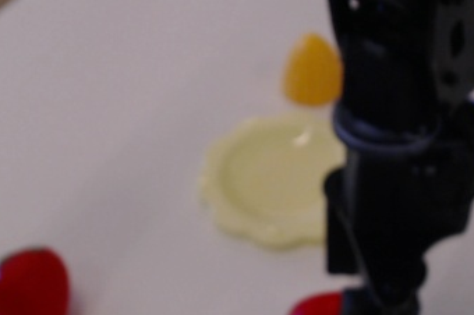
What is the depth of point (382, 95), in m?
0.290
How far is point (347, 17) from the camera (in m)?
0.294
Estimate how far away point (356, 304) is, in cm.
31.9
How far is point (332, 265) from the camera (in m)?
0.398
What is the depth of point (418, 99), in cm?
29.0
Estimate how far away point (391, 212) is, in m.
0.322
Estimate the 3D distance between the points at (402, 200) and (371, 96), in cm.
4.6
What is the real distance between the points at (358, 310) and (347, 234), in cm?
7.3
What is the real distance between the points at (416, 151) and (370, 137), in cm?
1.7
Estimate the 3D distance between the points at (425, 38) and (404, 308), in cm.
10.1
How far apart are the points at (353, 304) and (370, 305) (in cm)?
0.7
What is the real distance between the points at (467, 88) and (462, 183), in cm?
3.7
